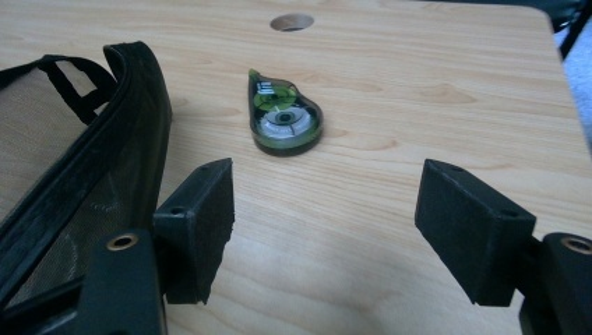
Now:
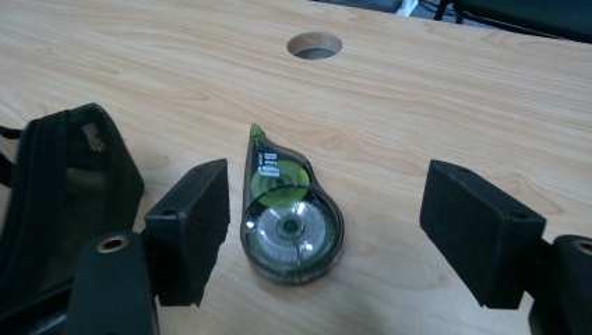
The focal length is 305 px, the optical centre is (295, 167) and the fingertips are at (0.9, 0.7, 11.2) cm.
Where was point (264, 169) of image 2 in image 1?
[262, 90]
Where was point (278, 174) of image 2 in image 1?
[273, 92]
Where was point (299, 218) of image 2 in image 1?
[290, 112]
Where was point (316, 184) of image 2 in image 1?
[301, 95]
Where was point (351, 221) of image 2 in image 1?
[328, 119]
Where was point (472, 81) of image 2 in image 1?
[414, 34]
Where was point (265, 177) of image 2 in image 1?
[264, 95]
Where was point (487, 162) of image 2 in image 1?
[425, 79]
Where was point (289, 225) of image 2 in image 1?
[284, 117]
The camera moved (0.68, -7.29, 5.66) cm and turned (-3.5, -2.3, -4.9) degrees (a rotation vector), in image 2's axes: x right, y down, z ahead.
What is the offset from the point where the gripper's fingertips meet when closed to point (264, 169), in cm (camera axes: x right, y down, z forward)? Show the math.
Match in image 1: (262, 90)
Lens distortion: small
Without the rotation = (262, 90) rotated by (3.5, 2.3, 4.9) degrees = (281, 68)
Disparity in y = 68 - 169 = -101 px
Pixels from centre = 68 - 167 = -99 px
Depth = (focal length * move down - pixels from centre * move ahead) / disparity = (305 * (-7.29) - (-99) * 5.66) / (-101) = (-2223.45 - (-560.34)) / (-101) = -1663.11 / (-101) = 16.5 cm
Right of the camera = (x - centre x) * depth / focal length = (264 - 295) * 16.5 / 305 = -1.7 cm
Down from the camera = (y - centre y) * depth / focal length = (169 - 167) * 16.5 / 305 = 0.1 cm
Offset = (right, down, depth) - fingertips = (-1.7, 0.1, 16.5) - (0.9, 0.7, 11.2) = (-2.6, -0.6, 5.3) cm
If I closed now, would that point be between the fingertips? no
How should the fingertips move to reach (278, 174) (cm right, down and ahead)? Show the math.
Match in image 1: (273, 92)
Lens distortion: small
Without the rotation = (273, 92) rotated by (3.5, 2.3, 4.9) degrees = (292, 71)
Disparity in y = 71 - 174 = -103 px
Pixels from centre = 71 - 167 = -96 px
Depth = (focal length * move down - pixels from centre * move ahead) / disparity = (305 * (-7.29) - (-96) * 5.66) / (-103) = (-2223.45 - (-543.36)) / (-103) = -1680.09 / (-103) = 16.3 cm
Right of the camera = (x - centre x) * depth / focal length = (278 - 295) * 16.3 / 305 = -0.9 cm
Down from the camera = (y - centre y) * depth / focal length = (174 - 167) * 16.3 / 305 = 0.4 cm
Offset = (right, down, depth) - fingertips = (-0.9, 0.4, 16.3) - (0.9, 0.7, 11.2) = (-1.8, -0.3, 5.1) cm
If I closed now, would that point be between the fingertips? no
